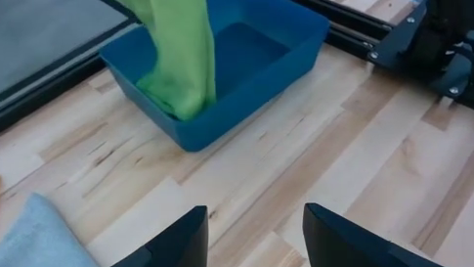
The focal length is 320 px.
1. Direction in the image for moving the green towel at (168,5) to the grey towel at (40,253)? Answer up or down.
down
2. In relation to the green towel at (168,5), is the grey towel at (40,253) right or left in the image?
left
